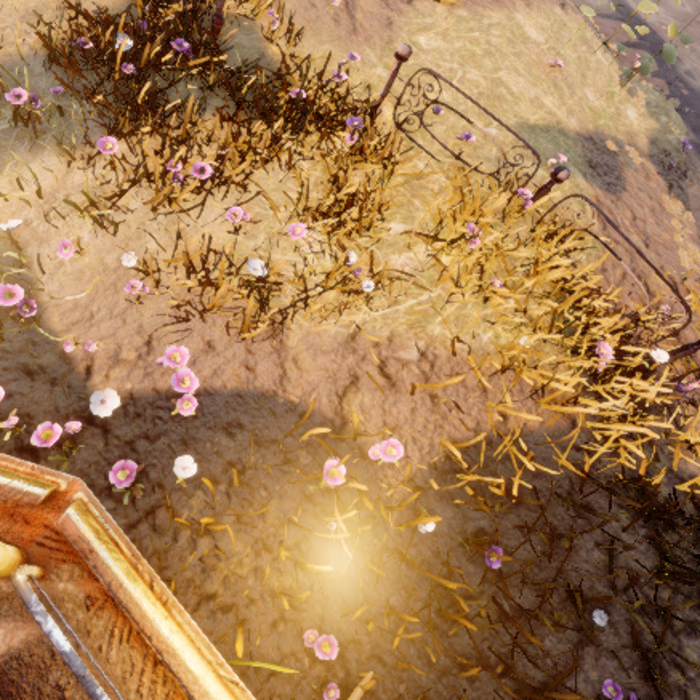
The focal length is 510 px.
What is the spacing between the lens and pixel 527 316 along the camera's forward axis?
4.58 m

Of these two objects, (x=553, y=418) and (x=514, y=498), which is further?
(x=553, y=418)

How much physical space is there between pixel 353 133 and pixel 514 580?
4.04m

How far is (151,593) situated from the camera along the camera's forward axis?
2.10 metres

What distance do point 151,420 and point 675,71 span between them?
39.6 feet

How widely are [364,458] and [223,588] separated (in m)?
1.21

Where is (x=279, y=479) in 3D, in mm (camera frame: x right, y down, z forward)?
(-486, 849, 3557)

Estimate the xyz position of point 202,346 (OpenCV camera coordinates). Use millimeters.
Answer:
(-1156, -44, 3958)

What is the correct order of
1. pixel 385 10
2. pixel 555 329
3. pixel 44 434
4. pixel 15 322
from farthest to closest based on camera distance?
pixel 385 10
pixel 555 329
pixel 15 322
pixel 44 434

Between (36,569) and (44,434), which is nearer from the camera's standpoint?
(36,569)

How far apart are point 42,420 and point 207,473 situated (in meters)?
1.21

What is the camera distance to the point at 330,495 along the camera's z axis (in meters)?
3.60

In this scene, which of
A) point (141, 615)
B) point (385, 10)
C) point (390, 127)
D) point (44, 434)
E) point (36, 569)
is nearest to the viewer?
point (36, 569)

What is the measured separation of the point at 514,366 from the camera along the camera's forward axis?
4223 mm

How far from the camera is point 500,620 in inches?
142

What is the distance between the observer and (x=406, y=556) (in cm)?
358

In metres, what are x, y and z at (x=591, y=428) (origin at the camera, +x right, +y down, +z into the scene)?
(1.94, 0.60, 4.35)

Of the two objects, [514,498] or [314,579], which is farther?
[514,498]

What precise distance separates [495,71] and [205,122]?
4.54 m

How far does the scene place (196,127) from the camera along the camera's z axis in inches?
176

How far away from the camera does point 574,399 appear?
4.38 metres

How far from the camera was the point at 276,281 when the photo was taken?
13.7ft

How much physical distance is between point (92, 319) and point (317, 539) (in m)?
2.38
